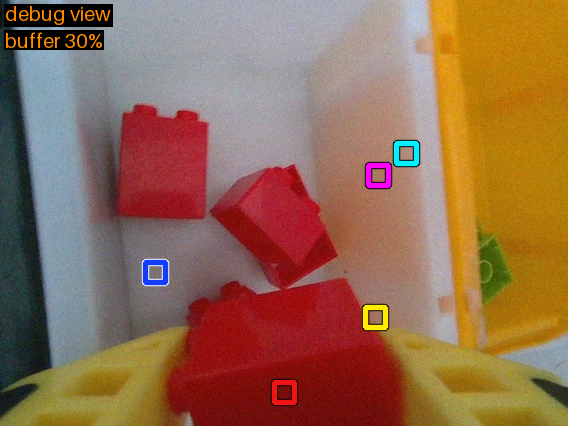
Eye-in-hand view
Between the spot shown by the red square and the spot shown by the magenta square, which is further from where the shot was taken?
The spot shown by the magenta square.

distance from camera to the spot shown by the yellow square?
Approximately 14.9 centimetres.

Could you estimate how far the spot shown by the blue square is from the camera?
Approximately 15.9 centimetres.

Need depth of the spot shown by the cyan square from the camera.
Approximately 12.1 centimetres.

